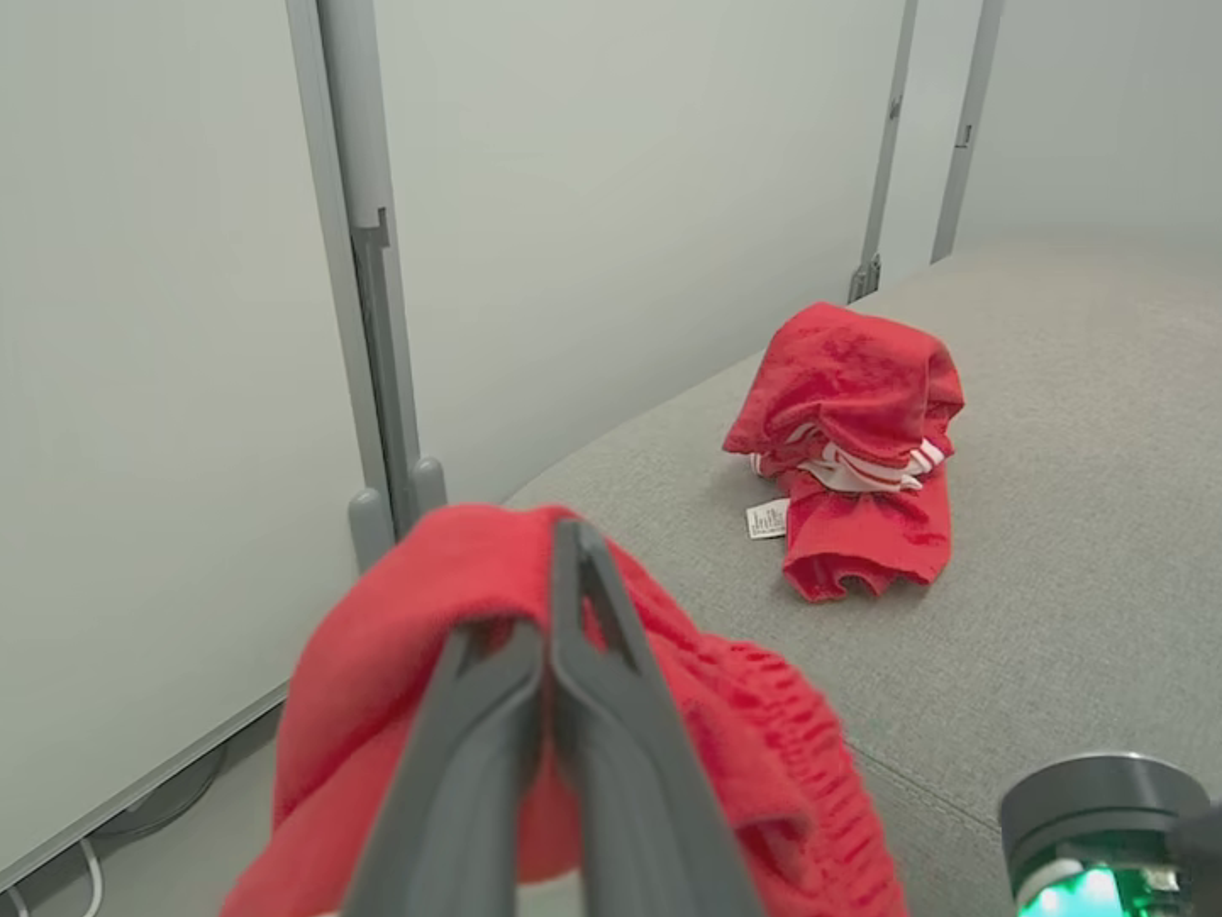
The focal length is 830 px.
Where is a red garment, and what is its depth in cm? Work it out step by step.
Location: (858, 377)
Edge pixels: (828, 598), (853, 313)
Size in pixels = sqrt((853 - 828)**2 + (598 - 313)**2) = 286 px
Real size ~ 16.9 cm
Distance = focal length * real size / size in pixels = 830 * 16.9 / 286 = 49.0 cm
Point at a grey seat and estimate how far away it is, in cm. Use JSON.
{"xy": [1182, 611], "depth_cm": 44.4}
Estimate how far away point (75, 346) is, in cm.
56.6
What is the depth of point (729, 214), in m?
1.14
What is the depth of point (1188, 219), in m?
1.15
